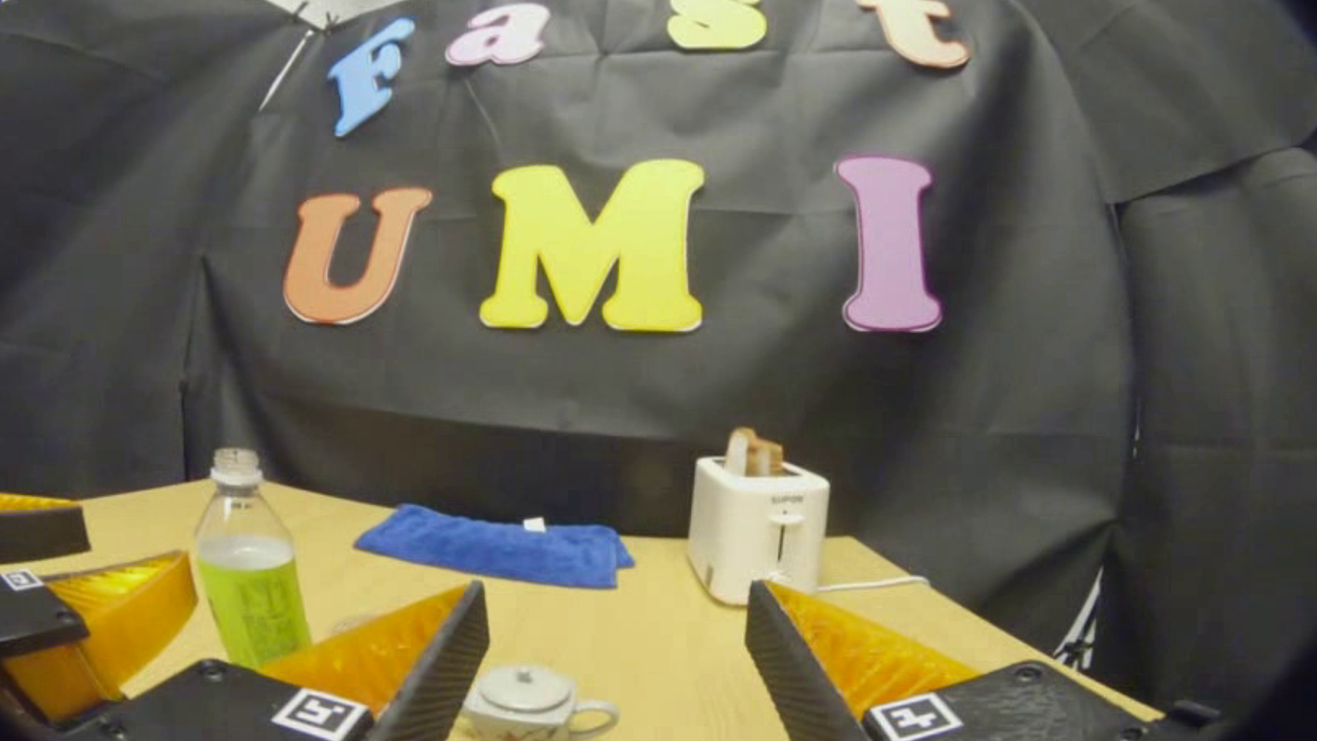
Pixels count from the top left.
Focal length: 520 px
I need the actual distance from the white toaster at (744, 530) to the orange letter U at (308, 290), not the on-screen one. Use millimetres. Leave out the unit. 923
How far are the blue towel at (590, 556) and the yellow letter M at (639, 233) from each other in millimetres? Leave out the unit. 553
